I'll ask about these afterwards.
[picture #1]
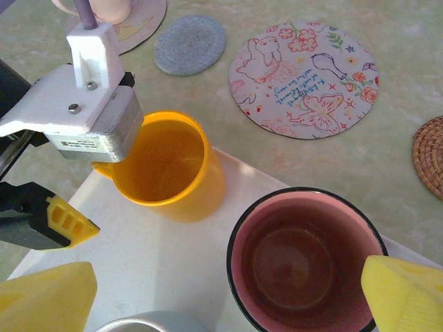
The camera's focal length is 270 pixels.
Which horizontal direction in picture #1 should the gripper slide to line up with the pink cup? right
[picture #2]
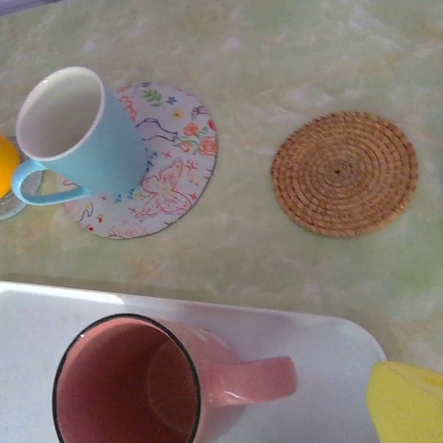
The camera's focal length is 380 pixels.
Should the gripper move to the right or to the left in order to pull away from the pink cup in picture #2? right
